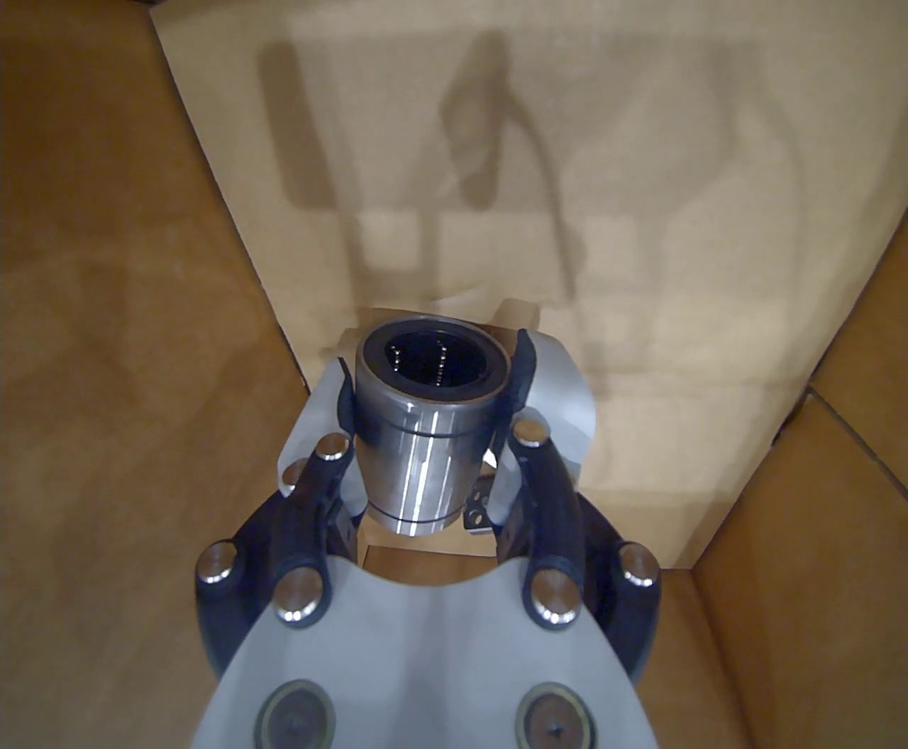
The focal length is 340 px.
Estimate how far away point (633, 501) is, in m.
0.18
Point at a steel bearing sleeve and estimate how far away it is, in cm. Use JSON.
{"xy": [429, 432], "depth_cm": 9.5}
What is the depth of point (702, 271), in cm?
10.6
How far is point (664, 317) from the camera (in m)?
0.12
